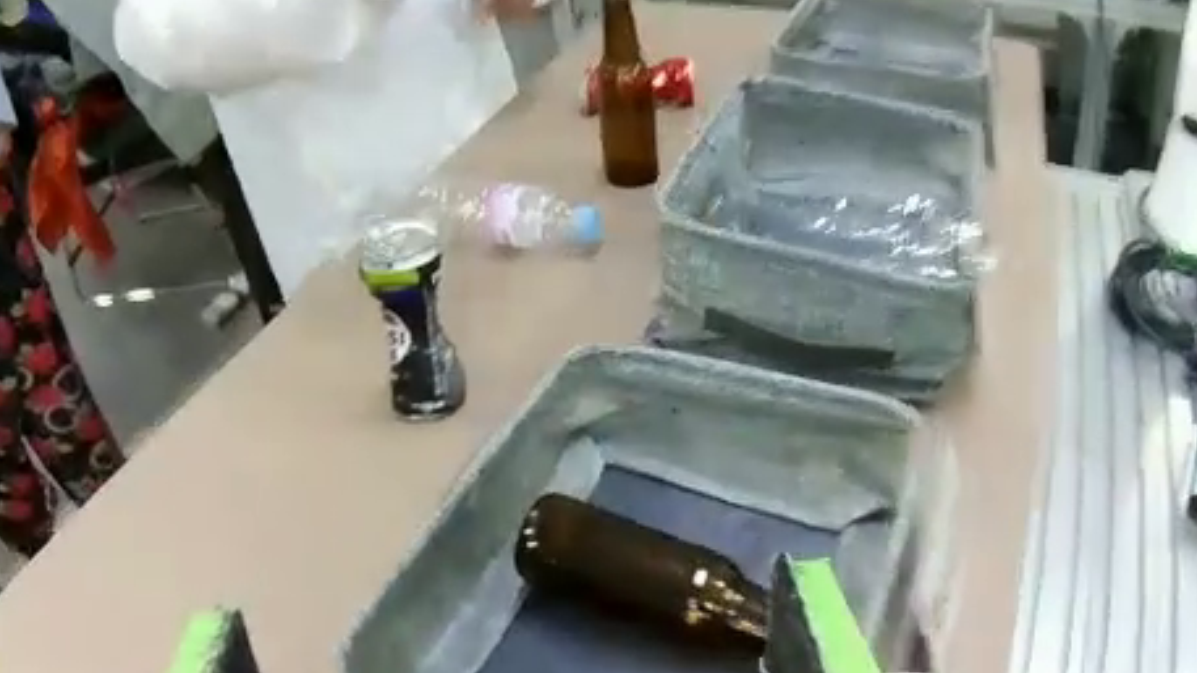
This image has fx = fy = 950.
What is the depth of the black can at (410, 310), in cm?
65.2
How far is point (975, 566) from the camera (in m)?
0.490
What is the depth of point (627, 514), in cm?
55.9
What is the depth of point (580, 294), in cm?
75.0
